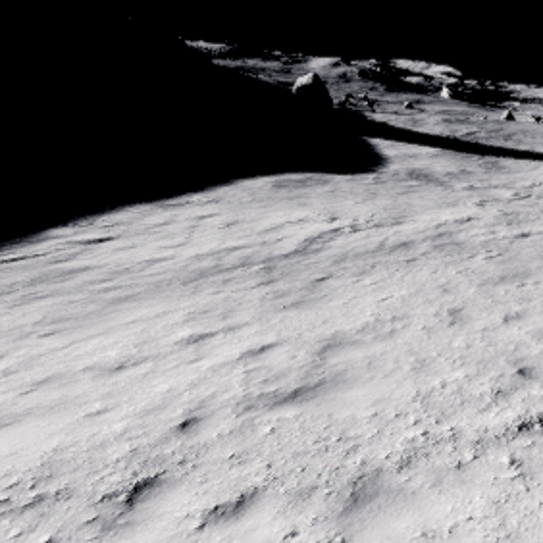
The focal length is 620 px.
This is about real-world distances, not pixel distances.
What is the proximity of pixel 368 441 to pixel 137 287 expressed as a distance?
30.1ft

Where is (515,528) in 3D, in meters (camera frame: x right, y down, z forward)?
(1.96, 2.07, 4.66)

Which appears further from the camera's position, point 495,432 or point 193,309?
point 193,309

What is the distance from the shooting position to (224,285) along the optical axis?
45.9 ft

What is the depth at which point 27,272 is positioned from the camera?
16965 mm

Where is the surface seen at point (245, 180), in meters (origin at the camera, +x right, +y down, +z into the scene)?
(-0.96, -4.33, 30.09)

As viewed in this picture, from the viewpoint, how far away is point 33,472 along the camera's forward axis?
23.6 feet

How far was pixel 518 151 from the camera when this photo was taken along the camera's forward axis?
4300 centimetres

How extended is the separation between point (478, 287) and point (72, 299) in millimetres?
8574

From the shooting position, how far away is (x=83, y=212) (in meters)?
23.3

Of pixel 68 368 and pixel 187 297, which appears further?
pixel 187 297

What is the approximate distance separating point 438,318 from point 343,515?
205 inches

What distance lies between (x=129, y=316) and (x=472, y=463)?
835 centimetres

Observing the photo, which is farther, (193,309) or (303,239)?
(303,239)

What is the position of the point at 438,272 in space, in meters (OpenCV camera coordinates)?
(3.60, 0.02, 12.78)

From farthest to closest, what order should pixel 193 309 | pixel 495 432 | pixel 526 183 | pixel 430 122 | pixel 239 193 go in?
pixel 430 122, pixel 526 183, pixel 239 193, pixel 193 309, pixel 495 432

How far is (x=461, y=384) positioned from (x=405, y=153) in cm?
3873

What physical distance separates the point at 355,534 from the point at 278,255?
1148cm

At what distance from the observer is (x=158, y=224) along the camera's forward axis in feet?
69.7

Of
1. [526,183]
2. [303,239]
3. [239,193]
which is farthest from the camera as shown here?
[526,183]

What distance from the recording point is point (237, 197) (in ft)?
83.0

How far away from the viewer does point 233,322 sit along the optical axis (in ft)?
37.6

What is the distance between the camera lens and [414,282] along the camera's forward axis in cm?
1226
